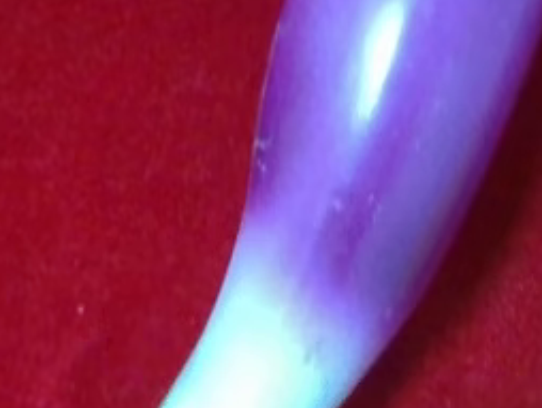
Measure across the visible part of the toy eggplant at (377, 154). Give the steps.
Real size ≈ 4.5 cm
Edge pixels: (262, 110), (475, 191)
Size in the image = sqrt((475 - 262)^2 + (191 - 110)^2) = 228 px
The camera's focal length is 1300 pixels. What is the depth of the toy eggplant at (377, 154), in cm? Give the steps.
Depth = focal length * real size / size in the image = 1300 * 4.5 / 228 = 25.7 cm
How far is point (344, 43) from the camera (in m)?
0.244
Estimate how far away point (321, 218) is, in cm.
24.9
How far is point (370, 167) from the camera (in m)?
0.244
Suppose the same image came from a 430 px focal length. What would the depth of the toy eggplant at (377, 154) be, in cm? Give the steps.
Depth = focal length * real size / size in the image = 430 * 4.5 / 228 = 8.5 cm
